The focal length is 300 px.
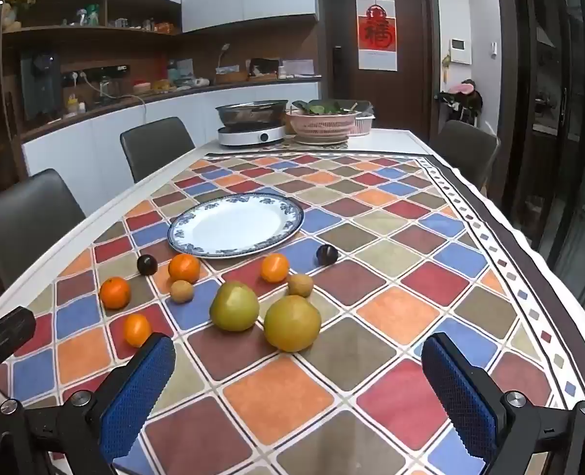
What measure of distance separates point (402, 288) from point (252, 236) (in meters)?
0.23

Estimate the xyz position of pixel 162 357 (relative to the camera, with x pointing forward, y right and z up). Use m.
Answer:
(0.097, -0.048, -0.044)

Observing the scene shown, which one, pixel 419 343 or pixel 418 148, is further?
pixel 418 148

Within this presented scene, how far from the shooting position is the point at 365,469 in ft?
0.51

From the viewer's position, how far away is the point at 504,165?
5.340 ft

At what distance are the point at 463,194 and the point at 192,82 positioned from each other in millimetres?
2222

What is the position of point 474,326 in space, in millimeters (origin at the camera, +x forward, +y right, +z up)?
(258, 187, -91)

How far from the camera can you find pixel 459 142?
0.81 metres

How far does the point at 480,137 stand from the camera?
72.4 centimetres

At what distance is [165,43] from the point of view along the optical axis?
1948 mm

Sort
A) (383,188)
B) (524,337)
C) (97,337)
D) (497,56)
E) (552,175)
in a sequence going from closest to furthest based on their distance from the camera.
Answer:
1. (524,337)
2. (97,337)
3. (383,188)
4. (552,175)
5. (497,56)

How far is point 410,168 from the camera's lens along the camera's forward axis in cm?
72.5

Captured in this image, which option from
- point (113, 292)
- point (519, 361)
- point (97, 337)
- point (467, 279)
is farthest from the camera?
point (467, 279)

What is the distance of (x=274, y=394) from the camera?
0.22 m

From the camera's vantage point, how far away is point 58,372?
22.1 centimetres

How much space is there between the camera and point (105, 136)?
3.746 ft

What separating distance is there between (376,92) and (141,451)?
2657 millimetres

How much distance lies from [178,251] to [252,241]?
0.11 metres

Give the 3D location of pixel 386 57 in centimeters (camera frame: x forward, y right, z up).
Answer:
(210.2, 77.3, 151.5)

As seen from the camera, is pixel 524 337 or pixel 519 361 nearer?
pixel 519 361

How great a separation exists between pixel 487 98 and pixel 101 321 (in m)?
2.38

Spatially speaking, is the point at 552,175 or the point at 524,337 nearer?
the point at 524,337

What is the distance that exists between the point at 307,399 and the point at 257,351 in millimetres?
68
